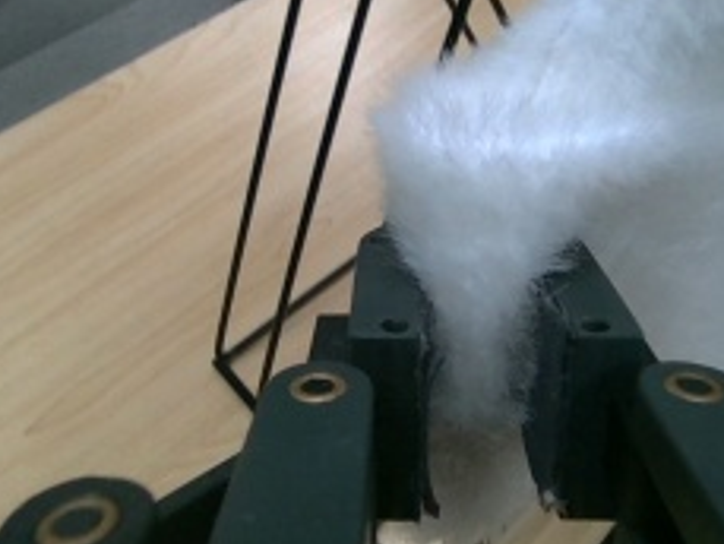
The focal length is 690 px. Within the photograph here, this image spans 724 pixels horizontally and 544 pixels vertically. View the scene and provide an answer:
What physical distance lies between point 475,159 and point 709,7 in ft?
0.122

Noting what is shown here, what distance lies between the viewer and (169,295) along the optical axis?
0.315m

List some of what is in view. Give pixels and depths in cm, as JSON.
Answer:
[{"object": "fleece", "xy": [703, 99], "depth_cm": 9.1}]

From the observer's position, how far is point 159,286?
319 mm

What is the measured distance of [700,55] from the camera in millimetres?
89

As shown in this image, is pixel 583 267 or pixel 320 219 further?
pixel 320 219

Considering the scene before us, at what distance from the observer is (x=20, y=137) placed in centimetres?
39.1

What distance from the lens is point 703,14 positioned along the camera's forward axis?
8.7 cm

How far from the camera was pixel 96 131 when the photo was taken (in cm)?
38.7

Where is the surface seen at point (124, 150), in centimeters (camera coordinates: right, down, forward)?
(-12.8, -6.6, 37.5)

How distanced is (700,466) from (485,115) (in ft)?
0.168

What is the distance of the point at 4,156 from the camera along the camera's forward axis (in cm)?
38.3

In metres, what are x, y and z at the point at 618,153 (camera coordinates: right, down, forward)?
(0.034, -0.016, 0.090)

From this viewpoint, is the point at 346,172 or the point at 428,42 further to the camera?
the point at 428,42

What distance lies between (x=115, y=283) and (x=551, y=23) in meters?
0.273

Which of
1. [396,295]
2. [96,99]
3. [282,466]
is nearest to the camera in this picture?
[282,466]

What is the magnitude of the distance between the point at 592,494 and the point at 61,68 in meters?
1.550

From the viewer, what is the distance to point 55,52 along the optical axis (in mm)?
1450
